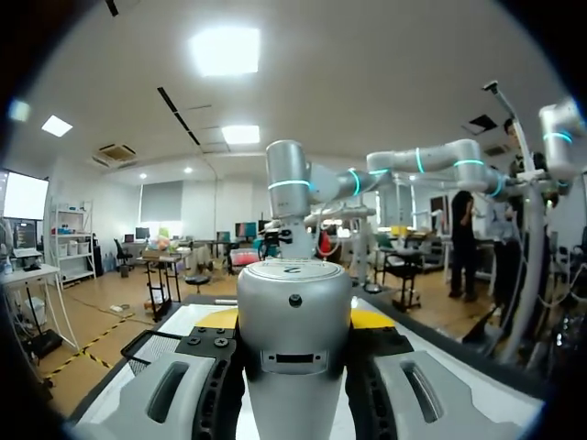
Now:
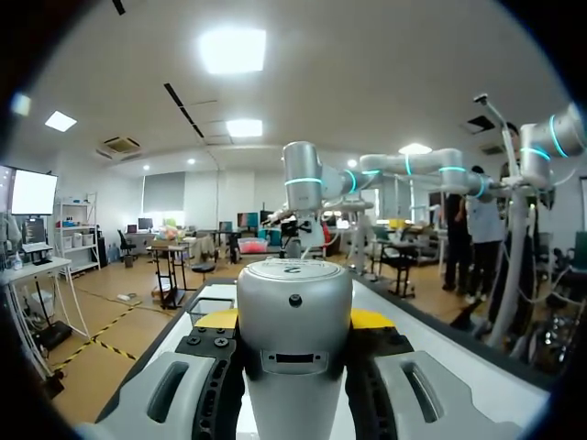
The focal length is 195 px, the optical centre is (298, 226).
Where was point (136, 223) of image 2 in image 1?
[133, 232]
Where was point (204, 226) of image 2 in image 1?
[202, 237]
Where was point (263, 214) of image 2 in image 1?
[261, 223]
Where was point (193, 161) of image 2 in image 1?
[190, 170]
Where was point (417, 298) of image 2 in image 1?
[423, 308]
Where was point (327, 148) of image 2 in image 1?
[324, 154]
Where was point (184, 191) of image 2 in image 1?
[182, 200]
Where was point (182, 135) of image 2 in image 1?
[178, 142]
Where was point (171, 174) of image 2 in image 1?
[168, 183]
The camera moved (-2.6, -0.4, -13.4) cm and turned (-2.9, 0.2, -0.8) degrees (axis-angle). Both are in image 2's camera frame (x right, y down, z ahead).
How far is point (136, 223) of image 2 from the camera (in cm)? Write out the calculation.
In image 1: (133, 232)
Lens distortion: too large to triangulate
Estimated depth ≈ 401.1 cm
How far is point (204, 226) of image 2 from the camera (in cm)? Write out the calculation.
In image 1: (202, 237)
Lens distortion: too large to triangulate
Estimated depth ≈ 447.0 cm
